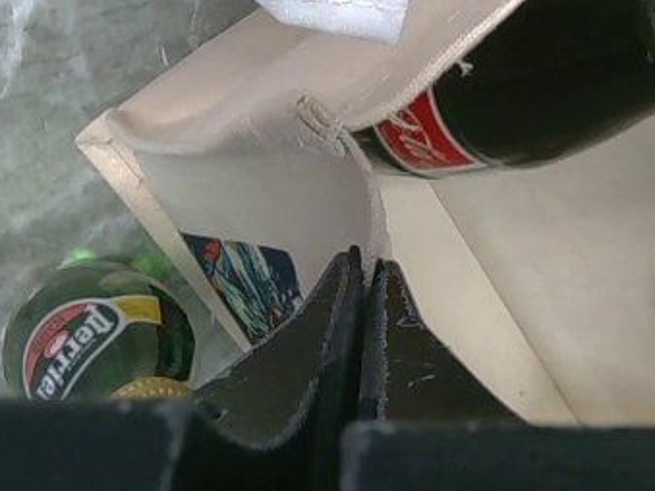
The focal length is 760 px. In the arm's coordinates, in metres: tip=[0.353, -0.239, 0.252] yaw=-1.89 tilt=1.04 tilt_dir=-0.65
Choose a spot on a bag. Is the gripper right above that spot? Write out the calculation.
Bag: at (594, 281)
Where the gripper would land: (148, 251)
Error right in the picture: about 0.203 m
Error up in the picture: about -0.013 m
Picture right, in the arm's axes = (cos(yaw), sin(yaw)) = (cos(-1.89), sin(-1.89)) = (-0.314, -0.949)
Picture up, in the arm's axes = (-sin(yaw), cos(yaw)) = (0.949, -0.314)
Move = error right * picture right + error up * picture up = 0.203 * (-0.314, -0.949) + (-0.013) * (0.949, -0.314) = (-0.076, -0.189) m
New position = tip + move = (0.353, -0.239) + (-0.076, -0.189) = (0.277, -0.428) m
Length of the move = sqrt((-0.076)^2 + (-0.189)^2) = 0.204 m
Lined up (within 0.02 m)? 0.204 >= 0.02, so no
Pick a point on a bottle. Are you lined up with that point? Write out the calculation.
Bottle: at (590, 55)
Where the gripper would land: (148, 251)
Error right in the picture: about 0.072 m
Error up in the picture: about 0.056 m
Picture right, in the arm's axes = (cos(yaw), sin(yaw)) = (cos(-1.89), sin(-1.89)) = (-0.314, -0.949)
Picture up, in the arm's axes = (-sin(yaw), cos(yaw)) = (0.949, -0.314)
Move = error right * picture right + error up * picture up = 0.072 * (-0.314, -0.949) + 0.056 * (0.949, -0.314) = (0.031, -0.086) m
New position = tip + move = (0.353, -0.239) + (0.031, -0.086) = (0.384, -0.325) m
Length of the move = sqrt(0.031^2 + (-0.086)^2) = 0.091 m
Lined up (within 0.02 m)? 0.091 >= 0.02, so no
